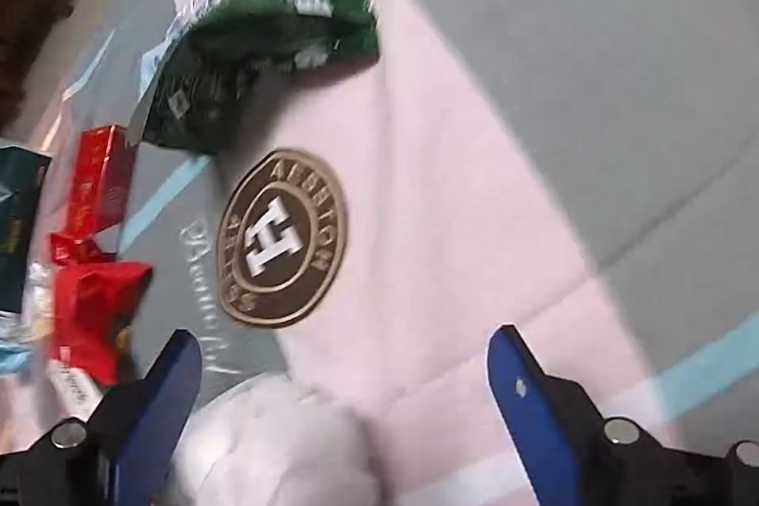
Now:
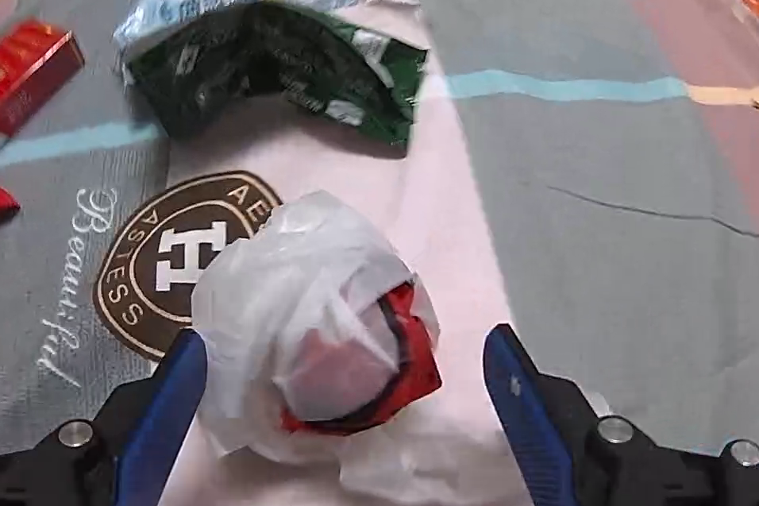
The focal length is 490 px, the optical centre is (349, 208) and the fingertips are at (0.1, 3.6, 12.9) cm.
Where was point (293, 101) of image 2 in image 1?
[275, 73]
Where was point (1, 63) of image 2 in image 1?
[83, 178]
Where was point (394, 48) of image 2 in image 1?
out of view
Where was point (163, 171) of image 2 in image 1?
[224, 183]
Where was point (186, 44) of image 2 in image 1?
[168, 96]
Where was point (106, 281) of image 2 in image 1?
[224, 287]
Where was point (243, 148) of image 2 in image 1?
[267, 132]
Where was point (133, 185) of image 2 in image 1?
[211, 206]
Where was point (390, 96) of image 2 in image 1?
[338, 19]
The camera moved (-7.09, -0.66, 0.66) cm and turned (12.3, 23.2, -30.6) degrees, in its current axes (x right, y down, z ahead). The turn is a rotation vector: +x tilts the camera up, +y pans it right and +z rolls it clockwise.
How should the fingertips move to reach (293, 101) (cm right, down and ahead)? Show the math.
Same point in image 1: (275, 73)
Lens distortion: small
Corrected for the turn = (275, 73) rotated by (-12.3, -23.2, 30.6) degrees = (128, 93)
Parallax in x = 128 - 293 = -165 px
Pixels from centre = 128 - 349 = -221 px
Depth = (focal length × move right - pixels from centre × move ahead) / parallax = (490 × (-7.09) - (-221) × 0.66) / (-165) = (-3474.1 - (-145.86)) / (-165) = -3328.24 / (-165) = 20.2 cm
Right of the camera ≈ -2.4 cm
Down from the camera ≈ -4.5 cm
Offset = (right, down, depth) - fingertips = (-2.4, -4.5, 20.2) - (0.1, 3.6, 12.9) = (-2.5, -8.1, 7.3) cm
Between the fingers? no
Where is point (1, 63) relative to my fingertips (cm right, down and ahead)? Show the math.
Same point in image 1: (83, 178)
Lens distortion: too large to triangulate
Estimated depth ≈ 21.9 cm
Right of the camera ≈ -20.0 cm
Down from the camera ≈ -8.3 cm
Offset = (right, down, depth) - fingertips = (-20.0, -8.3, 21.9) - (0.1, 3.6, 12.9) = (-20.1, -11.9, 9.0) cm
Between the fingers? no
